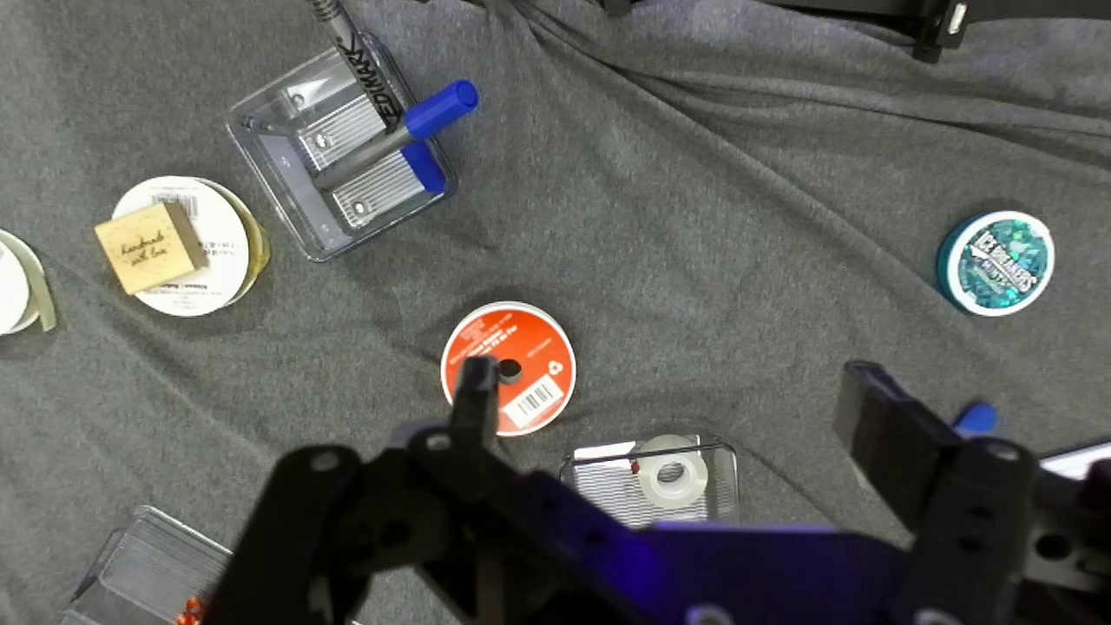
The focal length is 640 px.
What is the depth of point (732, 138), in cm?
47.6
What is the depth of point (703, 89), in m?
0.463
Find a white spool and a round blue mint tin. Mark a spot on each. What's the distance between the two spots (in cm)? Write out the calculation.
White spool: at (677, 493), depth: about 50.9 cm
Round blue mint tin: at (996, 250), depth: about 47.9 cm
Difference in the image plane: about 30.3 cm
Depth difference = 50.9 - 47.9 = 3.0 cm
Straight-line distance = sqrt(difference in the image plane^2 + depth difference^2) = sqrt(30.3^2 + 3.0^2) = 30.4 cm
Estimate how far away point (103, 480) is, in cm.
51.3
